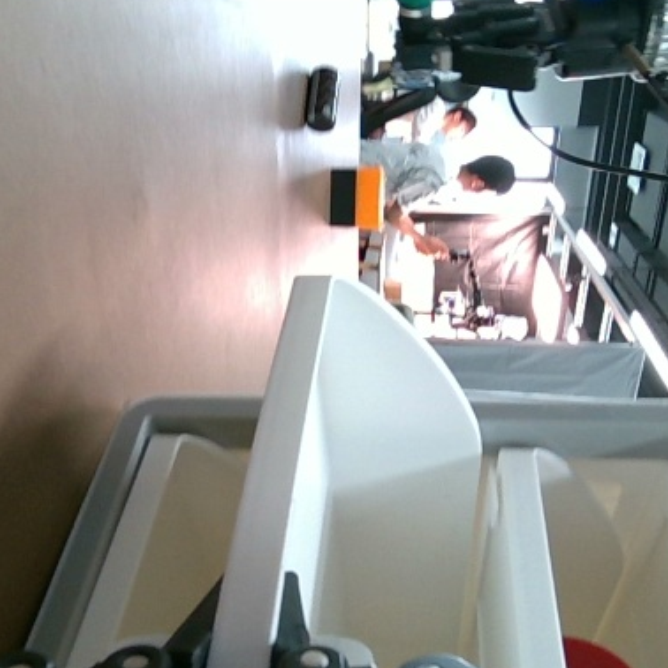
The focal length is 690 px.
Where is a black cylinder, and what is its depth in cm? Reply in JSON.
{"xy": [322, 98], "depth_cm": 70.9}
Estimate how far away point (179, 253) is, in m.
0.335
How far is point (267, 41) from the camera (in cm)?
50.5
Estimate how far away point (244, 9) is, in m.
0.441
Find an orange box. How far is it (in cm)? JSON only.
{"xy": [345, 197], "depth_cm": 86.5}
